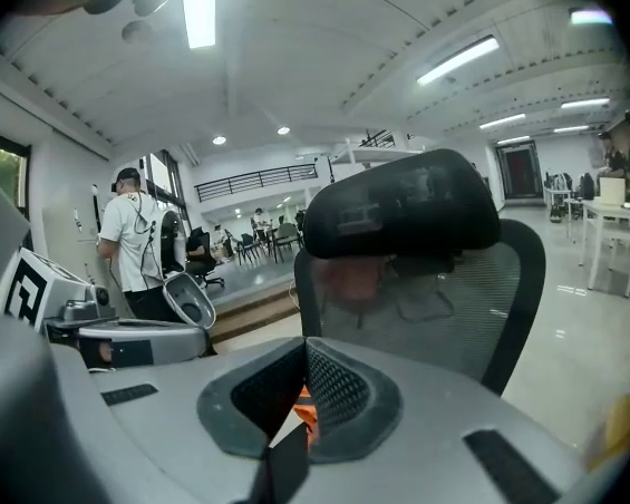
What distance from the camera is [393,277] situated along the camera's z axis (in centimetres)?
32.3

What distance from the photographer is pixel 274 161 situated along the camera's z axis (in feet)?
20.464

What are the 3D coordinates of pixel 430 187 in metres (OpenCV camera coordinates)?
(0.181, -0.099, 0.225)

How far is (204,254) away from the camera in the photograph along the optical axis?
2477 millimetres

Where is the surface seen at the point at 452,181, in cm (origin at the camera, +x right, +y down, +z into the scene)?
(19.9, -10.2, 19.6)

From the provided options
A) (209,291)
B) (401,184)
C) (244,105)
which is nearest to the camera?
(401,184)

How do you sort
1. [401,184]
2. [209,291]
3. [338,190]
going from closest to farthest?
[401,184], [338,190], [209,291]

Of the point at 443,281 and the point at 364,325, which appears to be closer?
the point at 443,281

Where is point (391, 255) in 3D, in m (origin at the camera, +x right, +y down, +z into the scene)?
(0.155, 0.008, 0.323)

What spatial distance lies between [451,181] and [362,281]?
0.251 metres

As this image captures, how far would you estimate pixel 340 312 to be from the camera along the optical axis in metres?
0.389

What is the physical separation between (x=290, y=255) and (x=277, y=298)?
72.55 inches

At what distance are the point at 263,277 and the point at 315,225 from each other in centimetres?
276.3

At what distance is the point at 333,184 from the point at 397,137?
13.230 feet

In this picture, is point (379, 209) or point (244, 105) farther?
point (244, 105)

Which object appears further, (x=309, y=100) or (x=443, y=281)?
(x=309, y=100)

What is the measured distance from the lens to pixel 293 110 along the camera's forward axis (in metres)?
2.235

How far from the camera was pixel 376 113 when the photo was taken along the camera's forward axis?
2.691 m

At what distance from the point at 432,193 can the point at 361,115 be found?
11.724ft

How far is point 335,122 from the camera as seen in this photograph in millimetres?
2521

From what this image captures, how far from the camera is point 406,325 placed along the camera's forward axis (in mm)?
299

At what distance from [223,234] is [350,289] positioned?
6.689m

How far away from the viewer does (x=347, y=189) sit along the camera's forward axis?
33.2 centimetres
